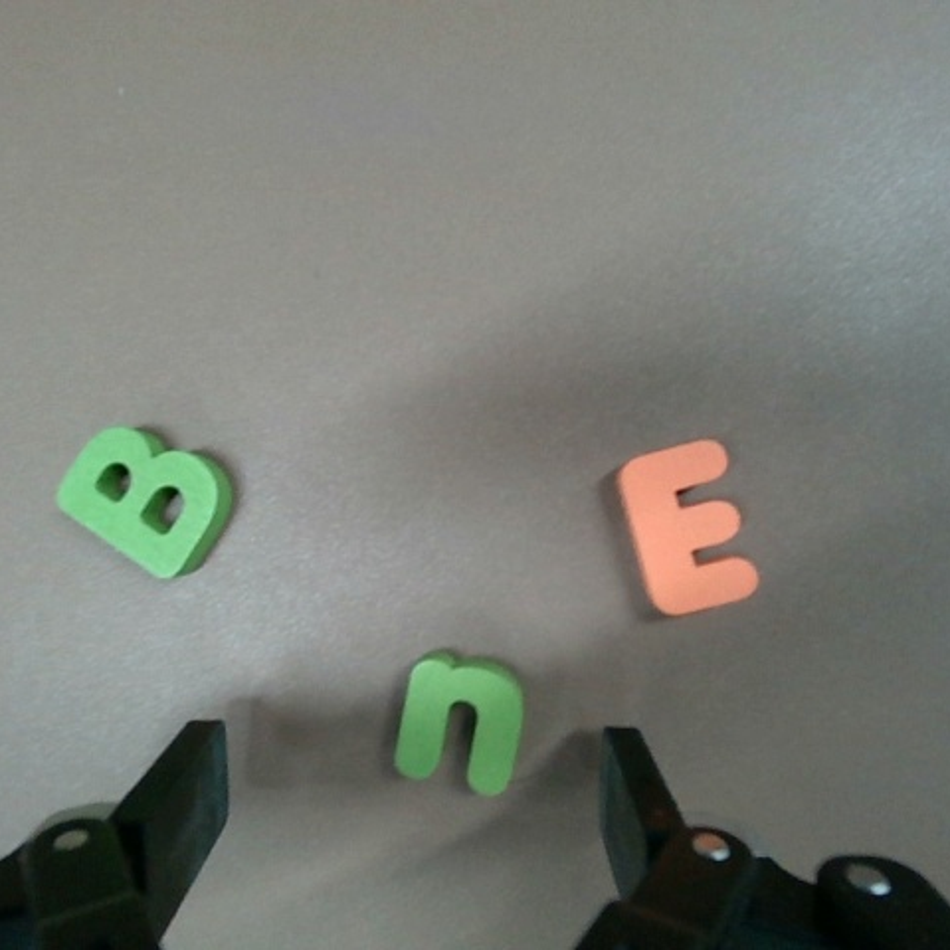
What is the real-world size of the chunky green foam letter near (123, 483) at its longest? 3.3 centimeters
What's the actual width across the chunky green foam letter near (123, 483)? 2.3 centimeters
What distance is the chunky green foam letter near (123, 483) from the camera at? 16.2 centimeters
